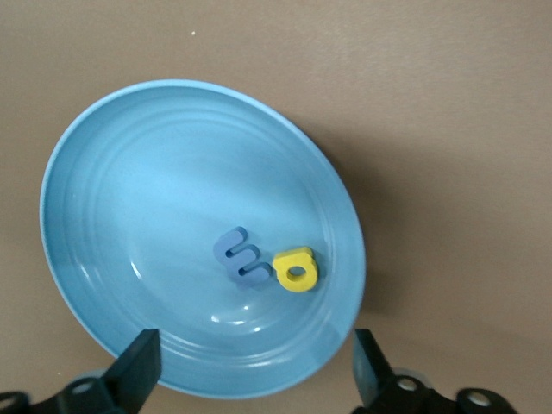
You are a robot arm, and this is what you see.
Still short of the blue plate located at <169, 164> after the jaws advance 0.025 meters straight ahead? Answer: yes
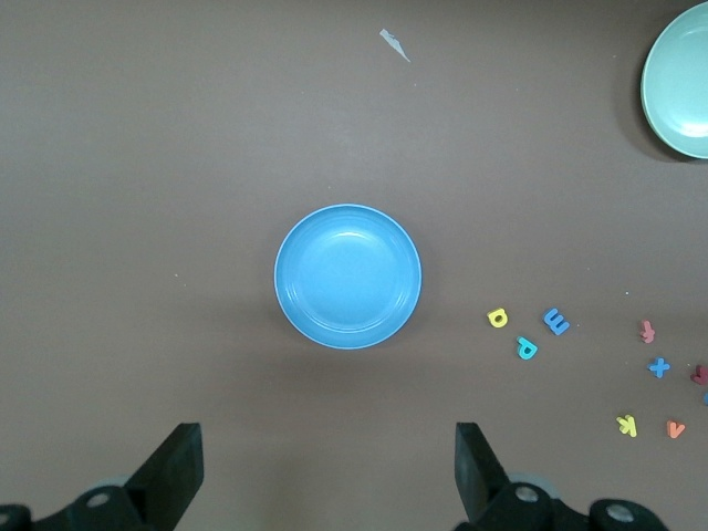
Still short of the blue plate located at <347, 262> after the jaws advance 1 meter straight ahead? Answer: no
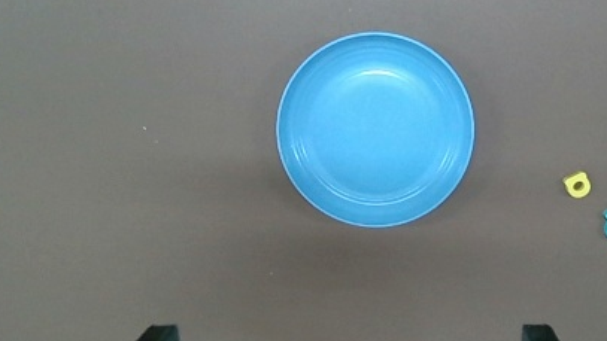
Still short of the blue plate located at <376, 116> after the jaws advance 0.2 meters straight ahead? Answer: yes
